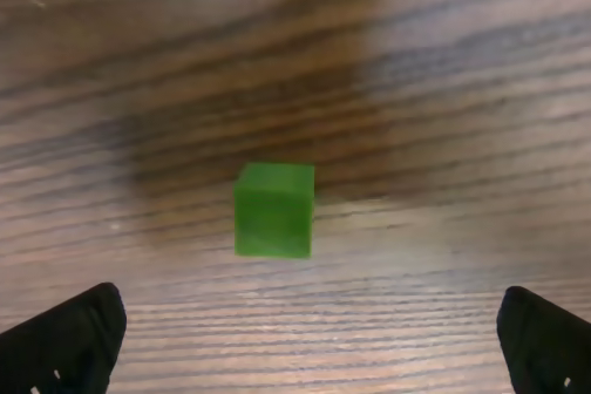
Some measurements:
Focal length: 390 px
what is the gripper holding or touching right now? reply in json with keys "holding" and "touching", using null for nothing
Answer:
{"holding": null, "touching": null}
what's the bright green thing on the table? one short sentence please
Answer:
it's a small, plain block shaped like a cube.
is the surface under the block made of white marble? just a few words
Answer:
no, it's brown wood grain
What's the along-axis gap between the gripper tips and the green cube @ (276, 210), in centimetres?
Answer:
approx. 3.4 cm
